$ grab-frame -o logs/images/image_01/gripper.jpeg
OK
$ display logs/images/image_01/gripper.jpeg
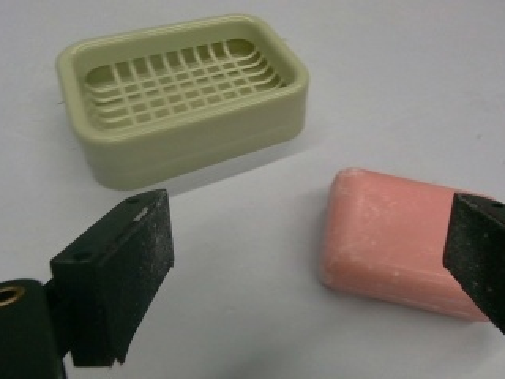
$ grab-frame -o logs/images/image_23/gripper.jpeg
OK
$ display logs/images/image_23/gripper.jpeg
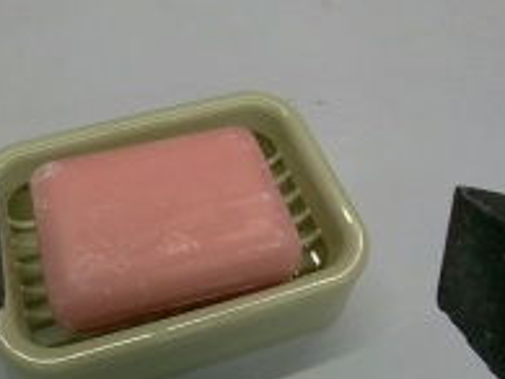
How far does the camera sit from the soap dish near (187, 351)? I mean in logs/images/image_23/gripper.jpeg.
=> 6.8 inches from the camera.
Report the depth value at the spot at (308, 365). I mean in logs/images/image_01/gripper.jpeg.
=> 5.1 inches, roughly.
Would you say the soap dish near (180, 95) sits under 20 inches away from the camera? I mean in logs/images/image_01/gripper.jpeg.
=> yes
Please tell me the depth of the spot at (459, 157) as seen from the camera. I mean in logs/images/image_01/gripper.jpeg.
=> That's 7.7 inches.
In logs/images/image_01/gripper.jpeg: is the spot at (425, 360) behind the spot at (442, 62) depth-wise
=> no
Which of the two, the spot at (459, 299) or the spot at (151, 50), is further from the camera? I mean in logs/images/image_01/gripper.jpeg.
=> I'd go with the spot at (151, 50).
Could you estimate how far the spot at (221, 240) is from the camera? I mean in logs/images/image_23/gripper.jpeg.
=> I'd say 6.5 inches.
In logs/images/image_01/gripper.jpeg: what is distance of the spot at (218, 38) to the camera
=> Approximately 8.5 inches.
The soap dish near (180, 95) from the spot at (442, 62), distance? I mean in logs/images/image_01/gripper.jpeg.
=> approx 7.9 inches
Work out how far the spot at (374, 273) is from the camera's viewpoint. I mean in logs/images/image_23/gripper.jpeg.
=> About 8.6 inches.
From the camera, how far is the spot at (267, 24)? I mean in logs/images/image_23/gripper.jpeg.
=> Close to 11.3 inches.
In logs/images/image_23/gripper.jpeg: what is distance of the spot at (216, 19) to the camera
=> Approximately 11.2 inches.
